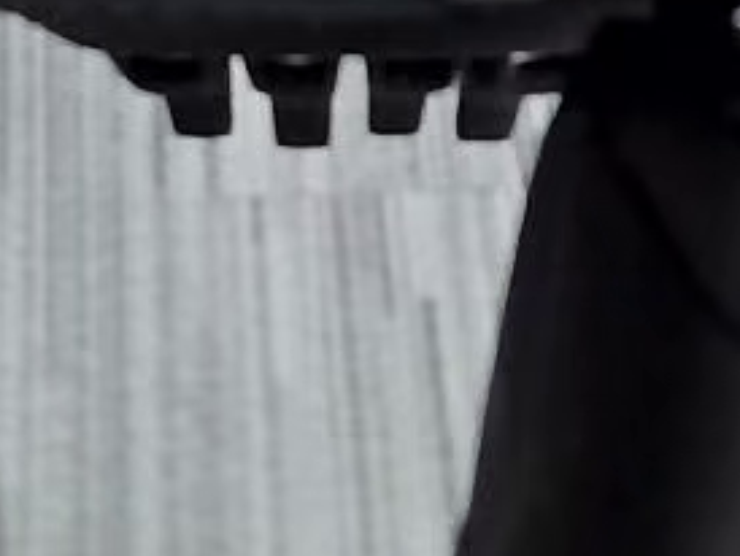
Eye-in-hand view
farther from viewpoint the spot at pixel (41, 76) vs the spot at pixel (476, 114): spot at pixel (41, 76)
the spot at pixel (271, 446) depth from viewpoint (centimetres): 55
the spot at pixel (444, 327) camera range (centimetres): 60
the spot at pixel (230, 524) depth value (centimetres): 54
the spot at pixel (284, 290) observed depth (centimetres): 56
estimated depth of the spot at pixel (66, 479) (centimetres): 50
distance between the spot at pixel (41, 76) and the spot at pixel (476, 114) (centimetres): 46
